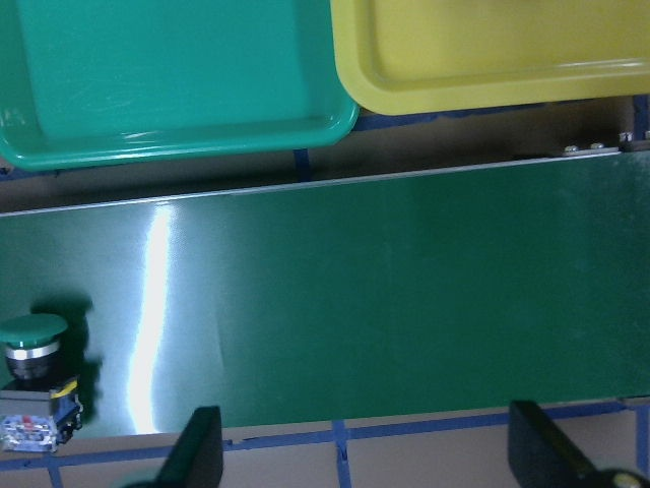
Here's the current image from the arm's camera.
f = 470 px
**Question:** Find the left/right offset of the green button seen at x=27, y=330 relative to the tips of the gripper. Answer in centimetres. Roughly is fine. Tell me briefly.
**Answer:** Roughly 19 cm left.

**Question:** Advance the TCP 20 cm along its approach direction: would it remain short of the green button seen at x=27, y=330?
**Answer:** nope

